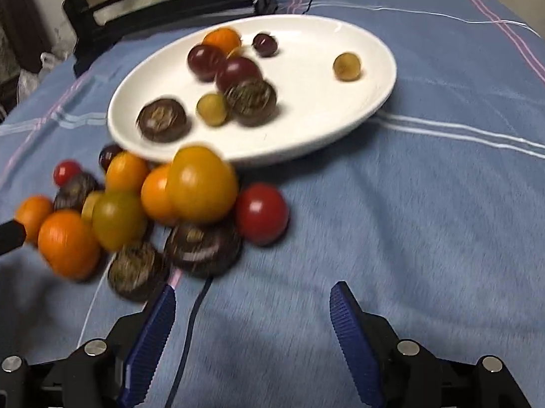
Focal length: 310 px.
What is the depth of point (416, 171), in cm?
18.0
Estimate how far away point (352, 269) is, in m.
0.147
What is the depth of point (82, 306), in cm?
16.7
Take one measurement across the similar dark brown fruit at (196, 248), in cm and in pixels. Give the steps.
True size ≈ 4.3 cm
Opposite edges: (164, 251), (241, 245)
Size in the image = √((241 − 164)² + (251 − 245)²) = 77 px
